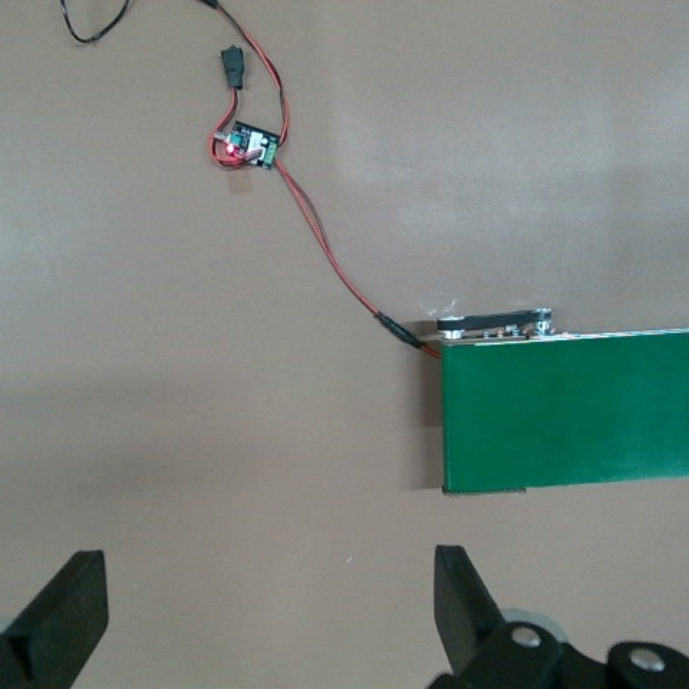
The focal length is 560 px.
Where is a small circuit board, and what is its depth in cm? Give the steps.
Location: (244, 139)
Endpoints: (227, 136), (274, 153)
Size in pixels = sqrt((274 - 227)**2 + (153 - 136)**2) = 50 px
Physical size ~ 5.1 cm
Depth = focal length * physical size / size in pixels = 560 * 5.1 / 50 = 57.1 cm
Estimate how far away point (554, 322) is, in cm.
60.2
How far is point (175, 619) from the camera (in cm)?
64.7
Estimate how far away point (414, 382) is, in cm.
61.0
